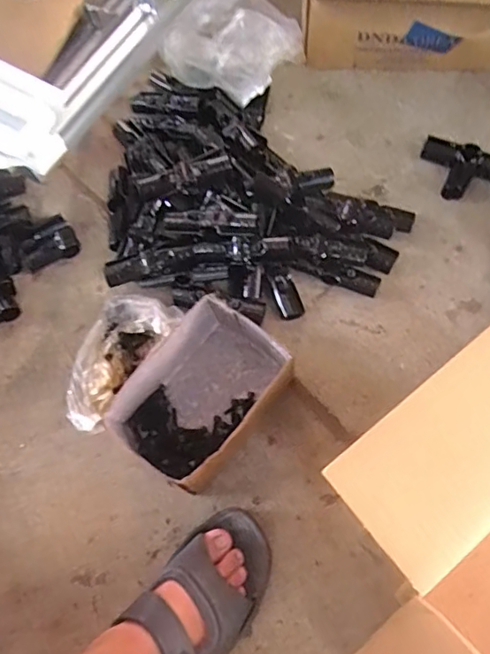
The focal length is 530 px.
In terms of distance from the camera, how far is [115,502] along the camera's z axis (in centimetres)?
65.5

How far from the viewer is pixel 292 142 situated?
2.745 feet

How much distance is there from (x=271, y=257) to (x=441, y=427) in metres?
0.313

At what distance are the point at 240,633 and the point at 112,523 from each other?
0.195 m

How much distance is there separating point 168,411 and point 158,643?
0.840 ft

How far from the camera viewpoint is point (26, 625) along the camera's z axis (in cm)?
61.4

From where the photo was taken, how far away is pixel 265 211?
0.717 m

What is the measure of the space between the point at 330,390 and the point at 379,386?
2.50 inches

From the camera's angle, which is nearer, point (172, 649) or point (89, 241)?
point (172, 649)

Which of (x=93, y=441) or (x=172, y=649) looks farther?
(x=93, y=441)

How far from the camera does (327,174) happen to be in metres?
0.756

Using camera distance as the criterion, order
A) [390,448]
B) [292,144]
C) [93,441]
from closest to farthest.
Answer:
[390,448] → [93,441] → [292,144]

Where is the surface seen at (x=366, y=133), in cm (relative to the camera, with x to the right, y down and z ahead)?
(19.6, -31.2, 84.6)

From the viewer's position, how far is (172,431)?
671 mm

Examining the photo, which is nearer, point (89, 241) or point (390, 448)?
point (390, 448)

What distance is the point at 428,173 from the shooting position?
31.22 inches

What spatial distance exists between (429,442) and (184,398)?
0.308 metres

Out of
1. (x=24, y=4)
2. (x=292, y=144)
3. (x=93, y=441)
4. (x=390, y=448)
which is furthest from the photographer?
(x=24, y=4)

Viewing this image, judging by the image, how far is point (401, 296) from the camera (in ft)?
2.376

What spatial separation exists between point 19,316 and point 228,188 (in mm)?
351

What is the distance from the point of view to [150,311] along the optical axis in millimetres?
699

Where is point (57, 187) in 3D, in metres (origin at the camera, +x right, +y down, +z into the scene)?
(-0.309, -0.230, 0.860)

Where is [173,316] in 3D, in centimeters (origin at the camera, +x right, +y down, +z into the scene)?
(-9.4, -1.4, 69.4)
